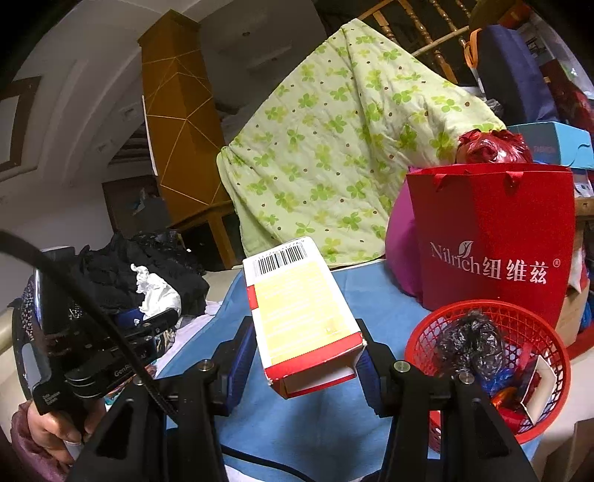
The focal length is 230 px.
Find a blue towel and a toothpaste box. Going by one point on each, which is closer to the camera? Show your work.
Blue towel: at (326, 434), depth ≈ 28.3 cm
Toothpaste box: at (308, 335), depth ≈ 9.2 cm
Compare the depths: 9.2 < 28.3
Closer: toothpaste box
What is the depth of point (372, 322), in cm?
54.2
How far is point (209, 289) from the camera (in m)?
1.075
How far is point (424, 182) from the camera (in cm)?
34.8
